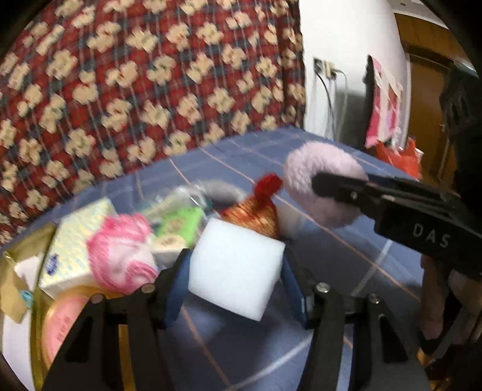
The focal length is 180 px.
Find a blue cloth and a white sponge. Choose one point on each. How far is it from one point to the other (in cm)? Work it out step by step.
Blue cloth: pixel (213, 349), depth: about 11.0 cm
White sponge: pixel (235, 272), depth: about 10.3 cm
Gap in the image plane: about 7.4 cm
Depth gap = 11.0 - 10.3 = 0.7 cm
Distance = sqrt(gap in the image plane^2 + depth gap^2) = sqrt(7.4^2 + 0.7^2) = 7.4 cm
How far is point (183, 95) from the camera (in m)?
0.393
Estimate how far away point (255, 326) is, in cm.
12.5
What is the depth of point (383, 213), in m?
0.063
